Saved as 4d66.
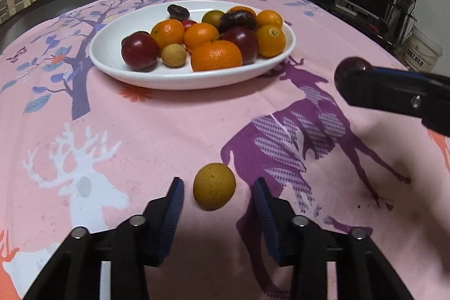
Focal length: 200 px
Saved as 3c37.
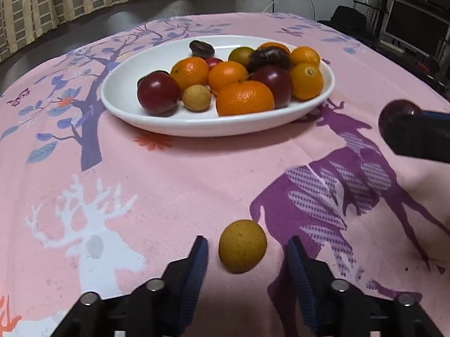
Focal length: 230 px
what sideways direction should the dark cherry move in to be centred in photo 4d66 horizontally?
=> left
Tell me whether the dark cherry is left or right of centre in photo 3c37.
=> right
